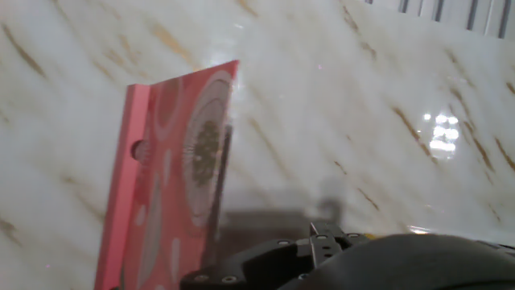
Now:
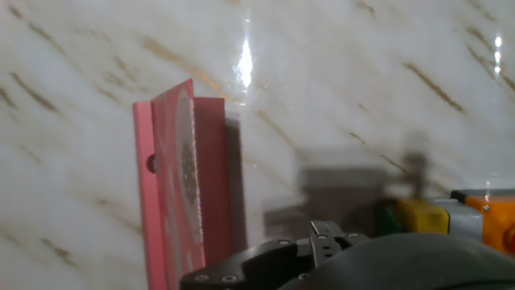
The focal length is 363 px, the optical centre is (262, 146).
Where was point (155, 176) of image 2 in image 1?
[137, 162]
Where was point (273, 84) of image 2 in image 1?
[272, 99]
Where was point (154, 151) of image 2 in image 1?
[142, 137]
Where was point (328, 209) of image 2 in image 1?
[300, 231]
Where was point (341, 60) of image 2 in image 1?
[339, 91]
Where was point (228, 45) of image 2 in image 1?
[237, 52]
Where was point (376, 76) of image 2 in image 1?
[367, 114]
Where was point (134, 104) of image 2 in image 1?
[131, 86]
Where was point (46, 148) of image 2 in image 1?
[20, 110]
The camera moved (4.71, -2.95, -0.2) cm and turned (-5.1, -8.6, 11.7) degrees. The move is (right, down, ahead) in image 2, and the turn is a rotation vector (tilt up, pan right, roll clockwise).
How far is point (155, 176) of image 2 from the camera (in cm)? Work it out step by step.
In image 1: (137, 162)
Lens distortion: small
With the camera's turn undone = (137, 162) rotated by (5.1, 8.6, -11.7) degrees = (198, 148)
Parallax in x = 198 - 155 = 43 px
Pixels from centre = 198 - 262 = -64 px
Depth = (focal length × move right - pixels from centre × move ahead) / parallax = (363 × 4.71 - (-64) × (-0.2)) / 43 = (1709.73 - 12.8) / 43 = 1696.93 / 43 = 39.5 cm
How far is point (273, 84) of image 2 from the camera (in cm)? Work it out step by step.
In image 1: (272, 99)
Lens distortion: small
With the camera's turn undone = (272, 99) rotated by (5.1, 8.6, -11.7) degrees = (314, 58)
Parallax in x = 314 - 273 = 41 px
Pixels from centre = 314 - 262 = 52 px
Depth = (focal length × move right - pixels from centre × move ahead) / parallax = (363 × 4.71 - 52 × (-0.2)) / 41 = (1709.73 - (-10.4)) / 41 = 1720.13 / 41 = 42.0 cm
